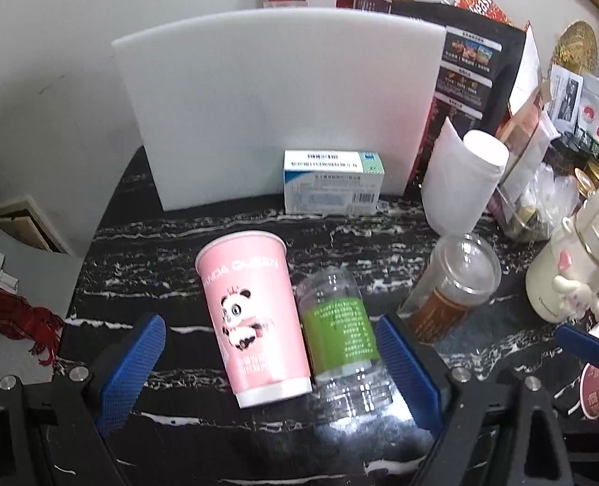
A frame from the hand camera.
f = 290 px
> From the white foam board at pixel (x=277, y=105), how far is the small medicine box at pixel (x=331, y=182)?
0.110 m
> I'm trying to figure out if the small medicine box at pixel (x=331, y=182) or the point at (x=82, y=424) is closer to the camera. Which?
the point at (x=82, y=424)
> Is the white foam board at pixel (x=277, y=105) in excess of 0.7 m from the lens?
no
> For the point at (x=203, y=418) and the point at (x=417, y=178), which is farther from the camera?
the point at (x=417, y=178)
> Would you say the pink panda cup at pixel (x=251, y=319) sits under 0.39 m away from the camera?
yes
> What's the depth to the point at (x=281, y=443)?
0.205 m
> Depth reading at the point at (x=175, y=77)?
0.245 m
> hey which is further back, the point at (x=367, y=331) or the point at (x=188, y=174)
the point at (x=188, y=174)
